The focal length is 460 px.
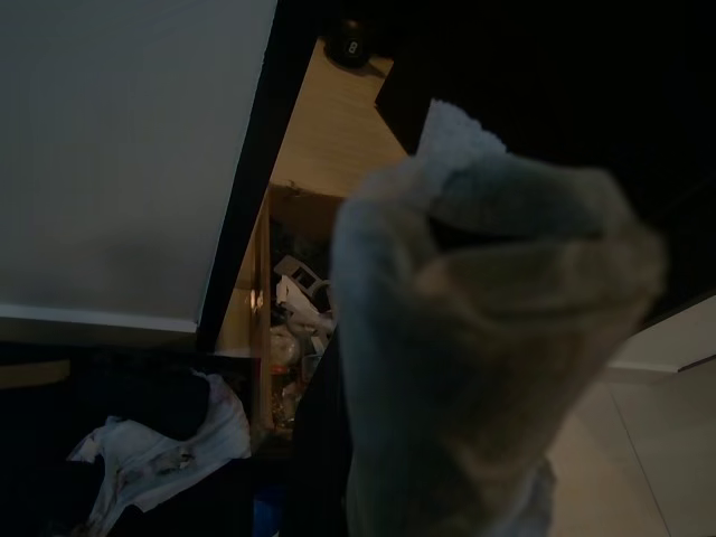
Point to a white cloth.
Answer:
[481,324]

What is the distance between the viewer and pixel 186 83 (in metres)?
0.34

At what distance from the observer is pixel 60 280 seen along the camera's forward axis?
55.6 centimetres

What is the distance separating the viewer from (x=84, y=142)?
378 mm

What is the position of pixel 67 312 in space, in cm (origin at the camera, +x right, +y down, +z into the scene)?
(-39.6, 6.4, 62.0)

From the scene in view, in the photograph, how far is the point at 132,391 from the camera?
662 mm

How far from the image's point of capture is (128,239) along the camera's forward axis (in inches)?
19.58

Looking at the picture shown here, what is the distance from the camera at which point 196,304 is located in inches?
25.35

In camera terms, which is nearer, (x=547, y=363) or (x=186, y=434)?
(x=547, y=363)

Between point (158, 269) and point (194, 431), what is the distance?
253 millimetres

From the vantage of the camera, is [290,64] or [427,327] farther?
[290,64]

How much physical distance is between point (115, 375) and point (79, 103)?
0.46 m

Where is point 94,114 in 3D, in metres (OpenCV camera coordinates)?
(-0.205, -0.118, 0.354)

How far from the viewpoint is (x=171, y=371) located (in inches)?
27.39

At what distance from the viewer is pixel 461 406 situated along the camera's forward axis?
4.18 inches

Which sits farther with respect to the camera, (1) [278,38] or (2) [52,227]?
(2) [52,227]

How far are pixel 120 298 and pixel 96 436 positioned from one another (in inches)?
7.77

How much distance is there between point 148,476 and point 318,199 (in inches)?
20.09
